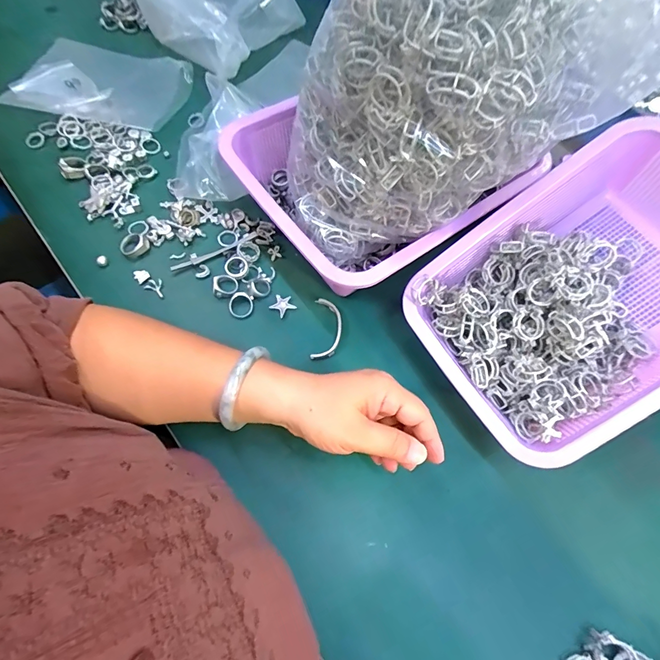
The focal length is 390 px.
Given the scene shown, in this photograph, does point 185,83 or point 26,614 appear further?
point 185,83

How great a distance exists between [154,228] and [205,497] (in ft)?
0.937

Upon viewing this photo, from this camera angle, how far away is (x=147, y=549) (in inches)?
7.73

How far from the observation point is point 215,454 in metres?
0.329

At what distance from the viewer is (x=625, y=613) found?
0.311m

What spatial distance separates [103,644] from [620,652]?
36.0 centimetres

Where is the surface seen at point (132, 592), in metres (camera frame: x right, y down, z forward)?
(-0.092, 0.122, 0.182)

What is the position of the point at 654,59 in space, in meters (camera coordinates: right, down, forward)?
(0.465, -0.389, 0.560)

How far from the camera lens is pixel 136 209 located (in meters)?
0.421

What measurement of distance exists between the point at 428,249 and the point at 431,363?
11.4cm

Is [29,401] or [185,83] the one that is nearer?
[29,401]

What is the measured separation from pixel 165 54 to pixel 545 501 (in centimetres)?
67.5

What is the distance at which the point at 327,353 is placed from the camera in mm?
374

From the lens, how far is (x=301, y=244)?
33.6cm

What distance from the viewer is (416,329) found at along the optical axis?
356 mm

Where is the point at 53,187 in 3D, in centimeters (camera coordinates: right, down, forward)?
(-29.8, -15.4, 42.1)

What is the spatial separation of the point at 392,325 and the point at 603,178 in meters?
0.236

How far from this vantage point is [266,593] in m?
0.250

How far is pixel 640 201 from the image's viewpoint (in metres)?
0.375

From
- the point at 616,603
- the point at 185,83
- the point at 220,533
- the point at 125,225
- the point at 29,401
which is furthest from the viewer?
the point at 185,83

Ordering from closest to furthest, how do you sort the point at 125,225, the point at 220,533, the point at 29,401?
the point at 29,401
the point at 220,533
the point at 125,225

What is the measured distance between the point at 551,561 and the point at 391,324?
243 mm

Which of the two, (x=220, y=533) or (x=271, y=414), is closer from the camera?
(x=220, y=533)
